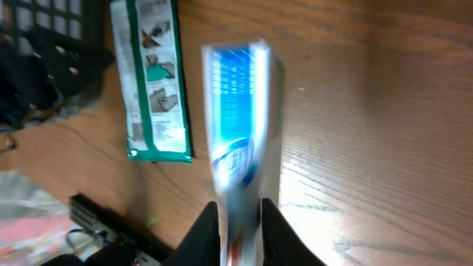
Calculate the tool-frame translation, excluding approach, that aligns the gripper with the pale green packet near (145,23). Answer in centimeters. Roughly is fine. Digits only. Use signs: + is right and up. [-13, 7]
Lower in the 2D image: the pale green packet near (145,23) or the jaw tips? the jaw tips
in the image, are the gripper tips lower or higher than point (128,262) higher
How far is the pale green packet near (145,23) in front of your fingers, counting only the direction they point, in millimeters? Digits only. 304
